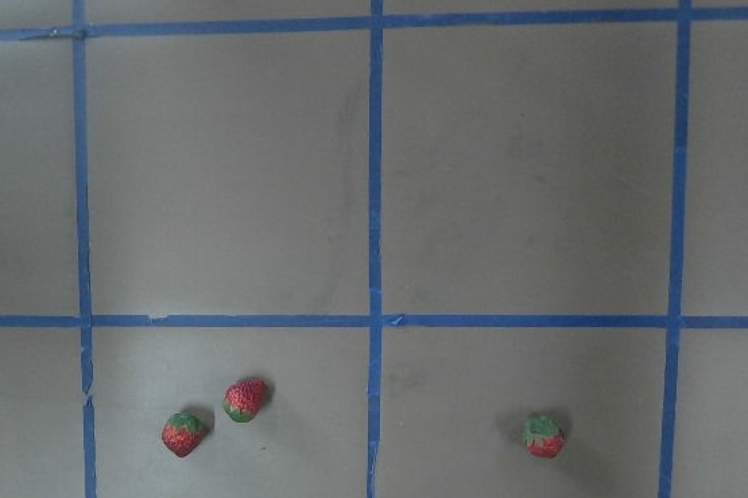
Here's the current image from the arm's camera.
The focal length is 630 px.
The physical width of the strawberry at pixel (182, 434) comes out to 0.032 meters.
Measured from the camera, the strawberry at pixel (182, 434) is 0.503 meters away.
